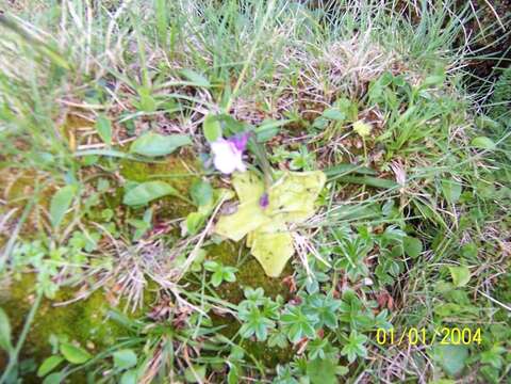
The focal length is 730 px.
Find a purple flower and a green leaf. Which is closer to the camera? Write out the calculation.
Purple flower: at (229, 154), depth: about 38.3 cm
Green leaf: at (369, 181), depth: about 42.4 cm
Compare the depths: 38.3 < 42.4
Answer: purple flower
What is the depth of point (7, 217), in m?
0.361
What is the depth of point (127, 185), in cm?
37.8
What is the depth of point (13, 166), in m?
0.369
